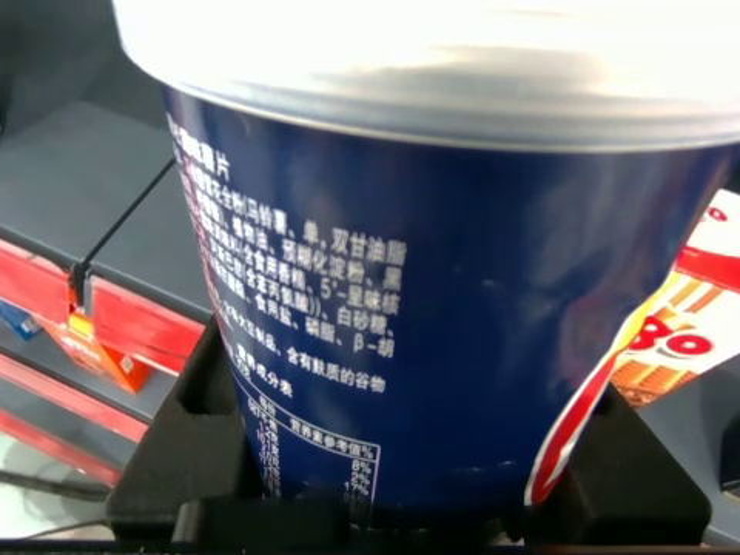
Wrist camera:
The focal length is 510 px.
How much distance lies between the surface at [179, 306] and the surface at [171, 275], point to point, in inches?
About 0.8 inches
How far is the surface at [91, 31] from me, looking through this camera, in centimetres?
About 41.9 centimetres
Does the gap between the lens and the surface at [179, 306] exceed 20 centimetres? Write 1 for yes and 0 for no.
1
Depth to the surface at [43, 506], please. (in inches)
About 41.7 inches
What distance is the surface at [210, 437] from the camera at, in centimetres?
About 7.8 centimetres
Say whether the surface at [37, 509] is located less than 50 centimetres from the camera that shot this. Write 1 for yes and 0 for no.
0
